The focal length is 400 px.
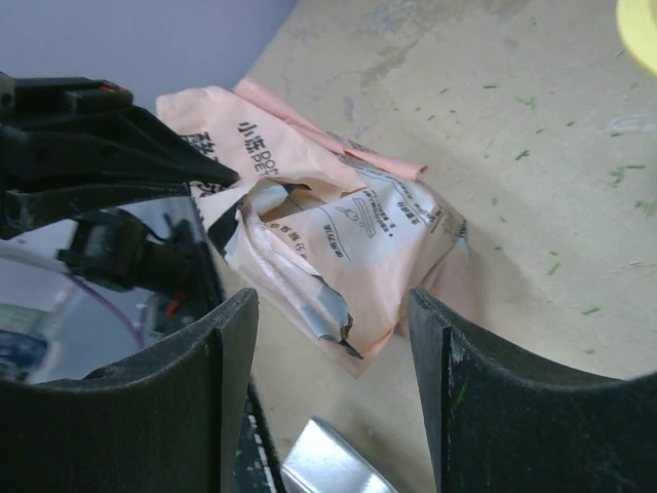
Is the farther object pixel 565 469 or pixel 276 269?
pixel 276 269

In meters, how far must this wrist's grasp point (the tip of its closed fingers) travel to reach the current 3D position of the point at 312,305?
0.021

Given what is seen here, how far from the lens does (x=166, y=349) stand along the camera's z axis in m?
0.088

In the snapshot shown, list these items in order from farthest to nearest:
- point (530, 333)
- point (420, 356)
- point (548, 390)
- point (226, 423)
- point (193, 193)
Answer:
point (530, 333), point (193, 193), point (420, 356), point (226, 423), point (548, 390)

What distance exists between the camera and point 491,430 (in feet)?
0.230

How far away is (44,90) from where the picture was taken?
0.668 feet

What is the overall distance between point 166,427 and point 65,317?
95.8 cm

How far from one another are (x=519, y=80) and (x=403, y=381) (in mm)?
253

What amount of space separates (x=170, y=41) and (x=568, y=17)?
54.9 cm

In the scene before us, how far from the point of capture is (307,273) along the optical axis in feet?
0.558

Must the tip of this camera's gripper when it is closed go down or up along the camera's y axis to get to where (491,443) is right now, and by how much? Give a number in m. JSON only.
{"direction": "down", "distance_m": 0.018}

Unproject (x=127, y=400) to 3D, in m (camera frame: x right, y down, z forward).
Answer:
(-0.029, 0.021, 0.057)

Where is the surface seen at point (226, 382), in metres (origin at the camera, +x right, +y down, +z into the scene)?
(-0.028, 0.034, 0.105)

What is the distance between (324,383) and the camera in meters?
0.349

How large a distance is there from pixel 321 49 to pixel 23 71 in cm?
42.8

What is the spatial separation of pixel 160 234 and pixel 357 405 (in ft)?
1.533

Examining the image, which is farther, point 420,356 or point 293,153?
point 293,153

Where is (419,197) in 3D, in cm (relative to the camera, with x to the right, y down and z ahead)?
(4.5, -2.9, 21.8)

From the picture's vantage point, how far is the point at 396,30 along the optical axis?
1.457ft

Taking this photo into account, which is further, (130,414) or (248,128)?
(248,128)

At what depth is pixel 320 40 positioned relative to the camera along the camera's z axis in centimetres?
54.5

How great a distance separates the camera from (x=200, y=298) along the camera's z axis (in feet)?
1.668

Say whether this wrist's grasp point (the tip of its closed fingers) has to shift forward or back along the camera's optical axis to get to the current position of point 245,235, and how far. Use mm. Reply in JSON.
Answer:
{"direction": "forward", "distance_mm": 30}

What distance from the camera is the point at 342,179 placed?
230 millimetres

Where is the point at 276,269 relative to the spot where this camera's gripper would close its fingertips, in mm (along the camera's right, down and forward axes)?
(-24, -8, 23)

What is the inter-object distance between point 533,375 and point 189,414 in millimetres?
65

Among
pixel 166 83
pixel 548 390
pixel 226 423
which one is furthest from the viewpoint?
pixel 166 83
